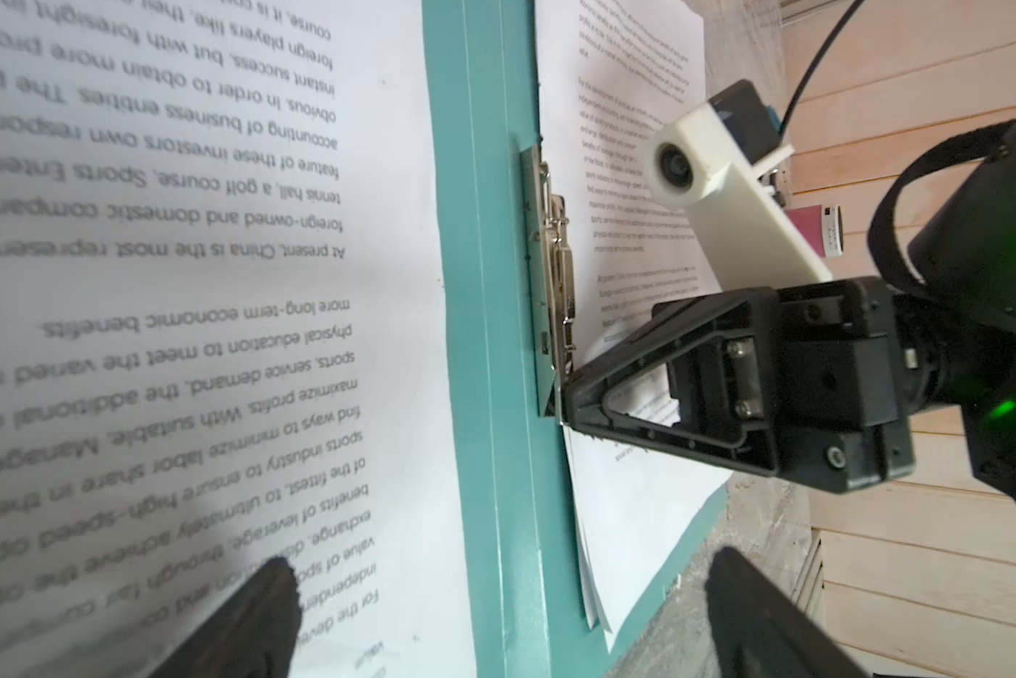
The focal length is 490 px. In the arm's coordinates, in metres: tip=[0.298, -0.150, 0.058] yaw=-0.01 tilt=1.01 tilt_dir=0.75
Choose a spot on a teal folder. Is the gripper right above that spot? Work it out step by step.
Teal folder: at (541, 656)
Going straight down, the gripper lands at: (357, 536)
Gap right in the image ≈ 0.082 m
Gap up in the image ≈ -0.057 m
Image right, in the arm's axes = (cos(yaw), sin(yaw)) = (cos(-0.01), sin(-0.01)) = (1.000, -0.010)
Image up, in the arm's axes = (-sin(yaw), cos(yaw)) = (0.010, 1.000)
Move = gap right × image right + gap up × image up = 0.082 × (1.000, -0.010) + (-0.057) × (0.010, 1.000) = (0.081, -0.058) m
New position = tip + move = (0.298, -0.150) + (0.081, -0.058) = (0.379, -0.208) m
Distance to move = √(0.081² + (-0.058)²) = 0.100 m
Lined up (within 0.02 m)? 0.100 ≥ 0.02, so no
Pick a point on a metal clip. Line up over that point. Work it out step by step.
Metal clip: at (547, 222)
Going straight down, the gripper lands at: (357, 536)
Gap right in the image ≈ 0.071 m
Gap up in the image ≈ 0.091 m
Image right, in the arm's axes = (cos(yaw), sin(yaw)) = (cos(-0.01), sin(-0.01)) = (1.000, -0.010)
Image up, in the arm's axes = (-sin(yaw), cos(yaw)) = (0.010, 1.000)
Move = gap right × image right + gap up × image up = 0.071 × (1.000, -0.010) + 0.091 × (0.010, 1.000) = (0.072, 0.090) m
New position = tip + move = (0.298, -0.150) + (0.072, 0.090) = (0.370, -0.060) m
Distance to move = √(0.072² + 0.090²) = 0.115 m
Lined up before the move (within 0.02 m)? 0.115 ≥ 0.02, so no
